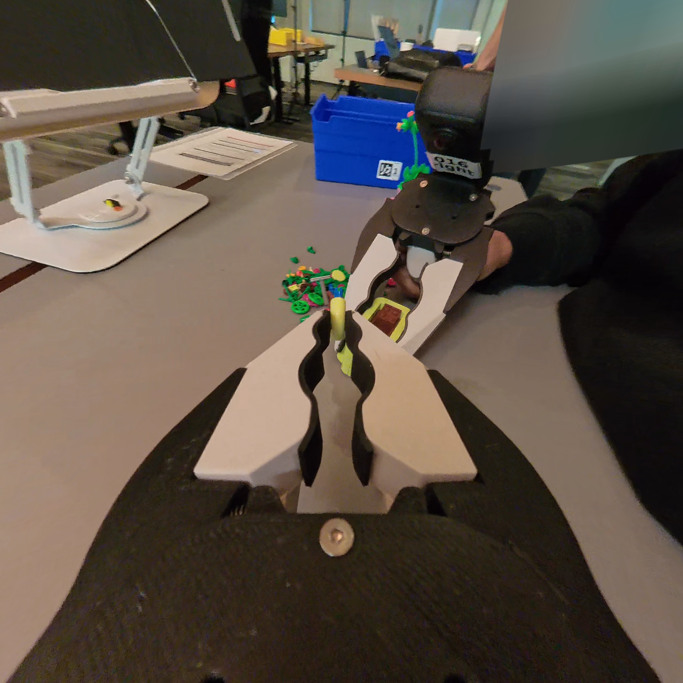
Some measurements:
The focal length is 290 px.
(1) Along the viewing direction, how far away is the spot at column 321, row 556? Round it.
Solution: 2 inches
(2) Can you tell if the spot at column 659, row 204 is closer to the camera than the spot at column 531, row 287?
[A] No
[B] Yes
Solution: [B] Yes
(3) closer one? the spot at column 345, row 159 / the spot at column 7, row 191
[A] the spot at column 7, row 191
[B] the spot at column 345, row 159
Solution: [B] the spot at column 345, row 159
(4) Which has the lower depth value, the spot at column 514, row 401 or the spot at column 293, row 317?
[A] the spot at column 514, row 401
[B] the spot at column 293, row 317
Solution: [A] the spot at column 514, row 401
